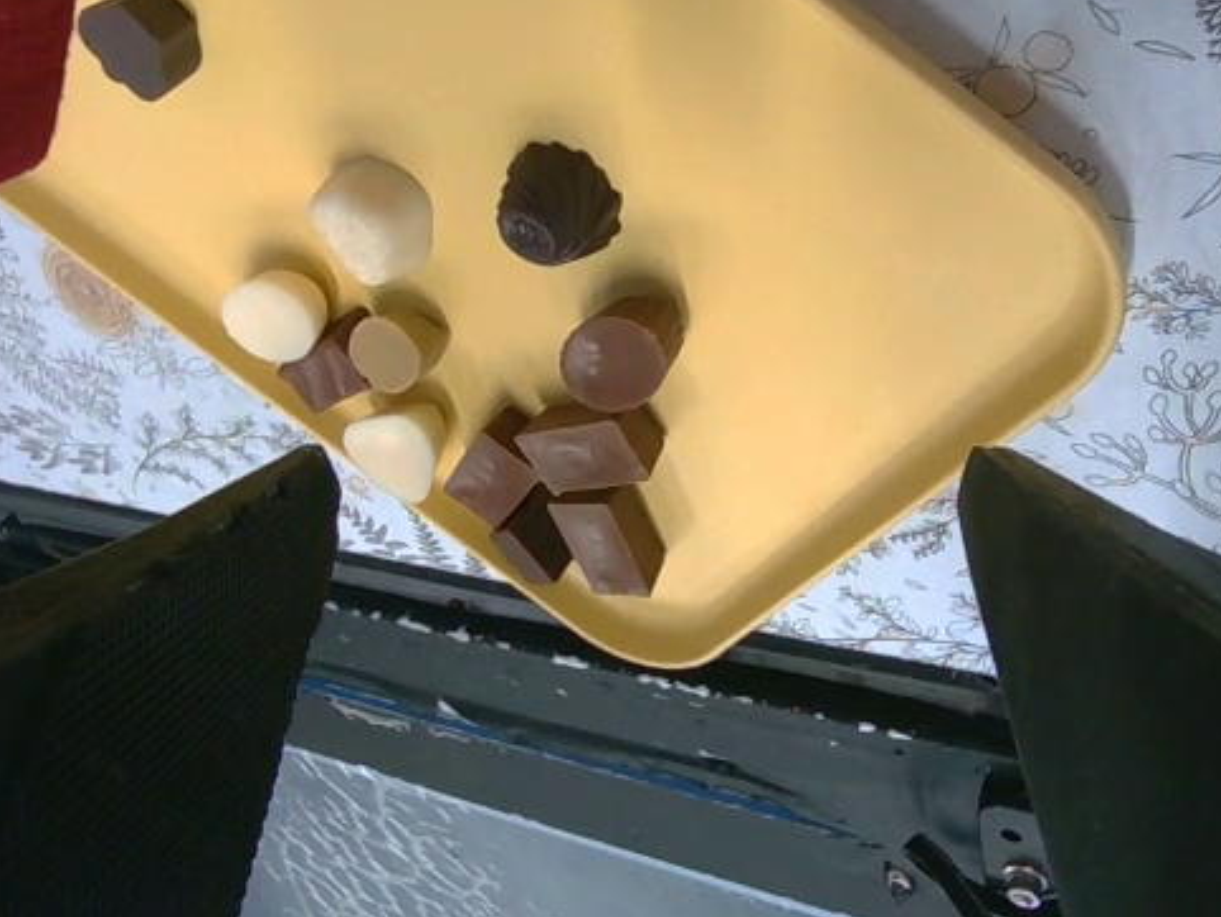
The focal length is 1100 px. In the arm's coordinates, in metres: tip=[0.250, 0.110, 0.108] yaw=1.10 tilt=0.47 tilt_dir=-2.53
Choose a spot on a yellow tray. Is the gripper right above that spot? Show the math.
Yellow tray: pixel (842, 188)
Going straight down, the gripper lands at: (862, 135)
Error right in the picture ≈ -0.003 m
Error up in the picture ≈ -0.013 m
Picture right, in the arm's axes = (cos(yaw), sin(yaw)) = (cos(1.10), sin(1.10)) = (0.454, 0.891)
Picture up, in the arm's axes = (-sin(yaw), cos(yaw)) = (-0.891, 0.454)
Move = error right × picture right + error up × picture up = -0.003 × (0.454, 0.891) + (-0.013) × (-0.891, 0.454) = (0.010, -0.009) m
Target = tip + move = (0.250, 0.110) + (0.010, -0.009) = (0.260, 0.101) m
Distance to move = √(0.010² + (-0.009)²) = 0.013 m
Lined up (within 0.02 m)? 0.013 < 0.02, so yes
